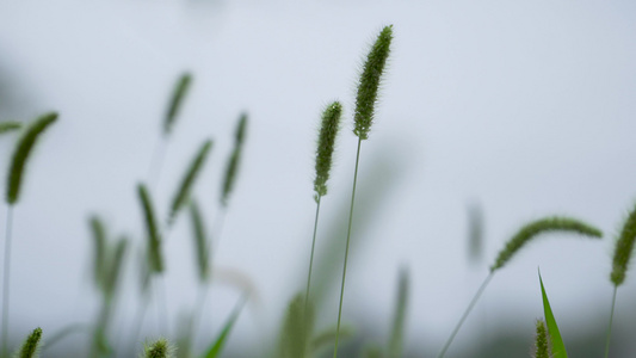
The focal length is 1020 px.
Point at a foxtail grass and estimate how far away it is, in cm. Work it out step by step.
Position in the image: (322, 171)
Opposite edges: (303, 343), (334, 102)
Size in the image = √((334 − 303)² + (343 − 102)²) = 243 px
Actual size ≈ 12.5 cm
Depth = focal length × actual size / size in the image = 1020 × 12.5 / 243 = 52.5 cm
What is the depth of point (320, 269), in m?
0.602
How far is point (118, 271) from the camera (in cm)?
75.9
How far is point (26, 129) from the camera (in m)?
0.601
